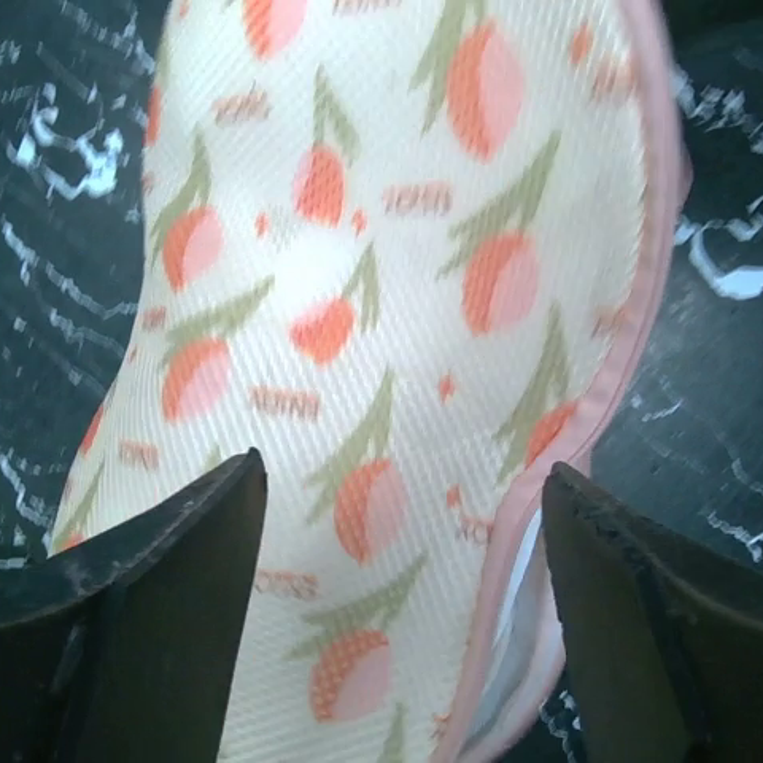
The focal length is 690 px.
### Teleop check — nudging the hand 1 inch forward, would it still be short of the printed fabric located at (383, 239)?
yes

